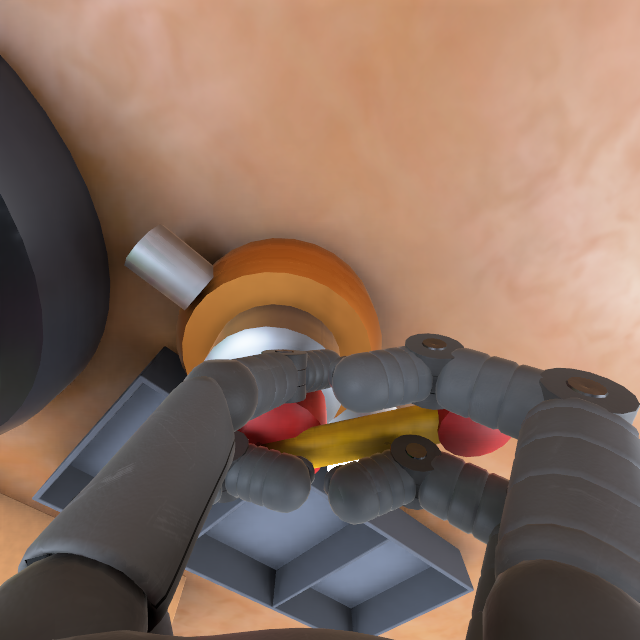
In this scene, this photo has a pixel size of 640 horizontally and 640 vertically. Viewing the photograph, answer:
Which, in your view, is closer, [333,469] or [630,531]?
[630,531]

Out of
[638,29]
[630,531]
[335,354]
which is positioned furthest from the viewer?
[638,29]

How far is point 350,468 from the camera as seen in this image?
100 millimetres

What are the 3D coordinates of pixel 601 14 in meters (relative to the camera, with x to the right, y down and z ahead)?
(0.128, -0.139, 0.150)

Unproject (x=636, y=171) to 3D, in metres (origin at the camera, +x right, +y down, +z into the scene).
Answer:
(0.172, -0.081, 0.179)

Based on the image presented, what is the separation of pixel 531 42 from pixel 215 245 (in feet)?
0.61

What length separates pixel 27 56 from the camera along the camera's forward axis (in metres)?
0.15

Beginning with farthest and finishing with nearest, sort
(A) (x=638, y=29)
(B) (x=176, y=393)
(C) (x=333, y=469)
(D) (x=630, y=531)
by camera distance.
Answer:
(A) (x=638, y=29) → (C) (x=333, y=469) → (B) (x=176, y=393) → (D) (x=630, y=531)

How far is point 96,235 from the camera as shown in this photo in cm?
18.5

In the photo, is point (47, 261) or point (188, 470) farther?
point (47, 261)

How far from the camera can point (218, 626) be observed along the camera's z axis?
392mm

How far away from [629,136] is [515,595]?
0.23 metres

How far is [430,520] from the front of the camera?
0.31m

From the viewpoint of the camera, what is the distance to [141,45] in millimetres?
153

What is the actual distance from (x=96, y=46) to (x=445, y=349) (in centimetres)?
20.4

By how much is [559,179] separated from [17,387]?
1.049 feet

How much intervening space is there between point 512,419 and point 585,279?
0.18 m

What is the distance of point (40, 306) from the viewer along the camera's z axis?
16.1 cm

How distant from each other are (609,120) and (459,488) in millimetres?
199

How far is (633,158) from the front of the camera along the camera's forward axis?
0.577 ft

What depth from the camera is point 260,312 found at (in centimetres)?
16.0

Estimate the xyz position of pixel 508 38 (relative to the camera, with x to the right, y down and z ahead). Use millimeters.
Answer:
(88, -131, 153)

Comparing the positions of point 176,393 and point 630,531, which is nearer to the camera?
point 630,531
